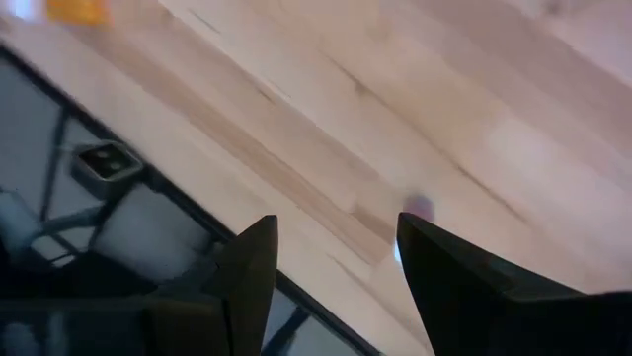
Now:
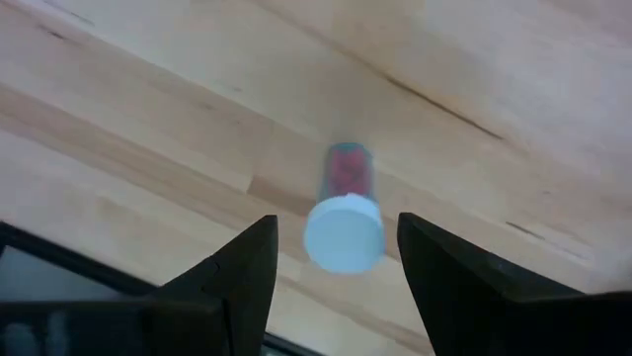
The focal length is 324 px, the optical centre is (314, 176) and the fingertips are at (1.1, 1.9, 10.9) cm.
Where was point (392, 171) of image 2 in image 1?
[446, 218]
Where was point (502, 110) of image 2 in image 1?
[523, 198]
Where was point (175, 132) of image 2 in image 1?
[313, 163]
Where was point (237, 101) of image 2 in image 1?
[358, 155]
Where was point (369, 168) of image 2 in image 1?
[432, 214]
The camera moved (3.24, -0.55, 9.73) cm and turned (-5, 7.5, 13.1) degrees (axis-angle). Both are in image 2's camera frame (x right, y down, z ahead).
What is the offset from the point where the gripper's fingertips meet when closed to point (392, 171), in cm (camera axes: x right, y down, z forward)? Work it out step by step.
In image 1: (446, 218)
Lens distortion: small, but the shift is too small to rely on once the turn is undone
Estimated depth: about 15.4 cm
Right of the camera = (x - centre x) * depth / focal length = (392 - 314) * 15.4 / 324 = 3.7 cm
Down from the camera = (y - centre y) * depth / focal length = (171 - 176) * 15.4 / 324 = -0.2 cm
Offset = (right, down, depth) - fingertips = (3.7, -0.2, 15.4) - (1.1, 1.9, 10.9) = (2.6, -2.1, 4.5) cm
If I closed now, would that point be between the fingertips? no
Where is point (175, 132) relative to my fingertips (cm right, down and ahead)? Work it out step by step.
In image 1: (313, 163)
Lens distortion: small
With the camera's turn undone = (313, 163) rotated by (5, -7.5, -13.1) degrees = (264, 140)
Parallax in x = 264 - 175 = 89 px
Pixels from centre = 264 - 314 = -50 px
Depth = (focal length * move right - pixels from centre * move ahead) / parallax = (324 * 3.24 - (-50) * 9.73) / 89 = (1049.76 - (-486.5)) / 89 = 1536.26 / 89 = 17.3 cm
Right of the camera = (x - centre x) * depth / focal length = (175 - 314) * 17.3 / 324 = -7.4 cm
Down from the camera = (y - centre y) * depth / focal length = (132 - 176) * 17.3 / 324 = -2.3 cm
Offset = (right, down, depth) - fingertips = (-7.4, -2.3, 17.3) - (1.1, 1.9, 10.9) = (-8.5, -4.2, 6.4) cm
If I closed now, would that point be between the fingertips? no
